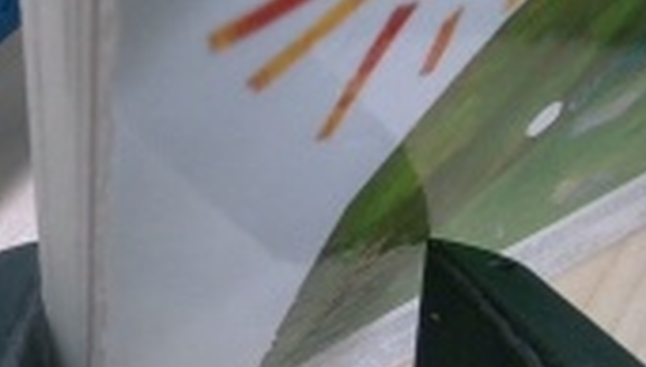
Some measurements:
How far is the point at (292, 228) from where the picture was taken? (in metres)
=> 0.077
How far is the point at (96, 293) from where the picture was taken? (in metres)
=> 0.064
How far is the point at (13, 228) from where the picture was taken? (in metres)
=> 0.144
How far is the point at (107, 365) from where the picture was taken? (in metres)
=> 0.071
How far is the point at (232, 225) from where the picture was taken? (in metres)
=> 0.070
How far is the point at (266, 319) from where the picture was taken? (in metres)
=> 0.086
